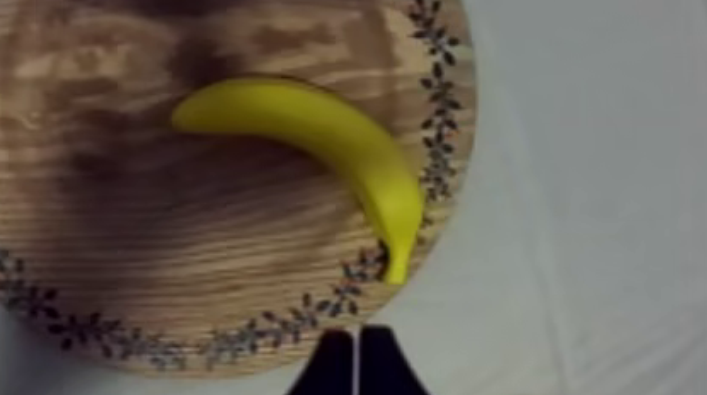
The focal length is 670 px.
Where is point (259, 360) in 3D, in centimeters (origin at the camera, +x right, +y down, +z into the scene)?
(-5.0, 8.7, 34.6)

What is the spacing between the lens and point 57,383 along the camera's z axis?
0.328 metres

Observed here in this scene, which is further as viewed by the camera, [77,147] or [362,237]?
[362,237]

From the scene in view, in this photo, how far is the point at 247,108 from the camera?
12.41 inches

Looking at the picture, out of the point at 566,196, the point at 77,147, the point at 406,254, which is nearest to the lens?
the point at 77,147

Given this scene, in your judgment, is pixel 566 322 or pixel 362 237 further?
pixel 566 322

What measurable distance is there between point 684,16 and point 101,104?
0.389 meters

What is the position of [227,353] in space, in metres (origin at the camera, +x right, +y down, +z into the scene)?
(-0.067, 0.083, 0.342)

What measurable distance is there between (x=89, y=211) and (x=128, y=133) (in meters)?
0.045

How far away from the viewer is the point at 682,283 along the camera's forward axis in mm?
445

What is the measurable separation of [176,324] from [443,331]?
0.518 ft

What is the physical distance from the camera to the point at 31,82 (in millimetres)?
306

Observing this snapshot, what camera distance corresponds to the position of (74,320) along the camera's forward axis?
0.319 m

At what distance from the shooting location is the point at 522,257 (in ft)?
1.315

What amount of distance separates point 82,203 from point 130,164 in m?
0.032

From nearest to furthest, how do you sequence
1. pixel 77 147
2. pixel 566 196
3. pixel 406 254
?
pixel 77 147
pixel 406 254
pixel 566 196

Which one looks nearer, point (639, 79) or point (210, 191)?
point (210, 191)

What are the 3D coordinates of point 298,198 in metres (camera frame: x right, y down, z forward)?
(-0.029, 0.000, 0.352)

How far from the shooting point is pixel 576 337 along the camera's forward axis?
42.1cm

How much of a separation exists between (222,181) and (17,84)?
120 mm

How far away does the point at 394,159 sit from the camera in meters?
0.329

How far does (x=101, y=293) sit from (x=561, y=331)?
11.26 inches

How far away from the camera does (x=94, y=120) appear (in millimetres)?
319
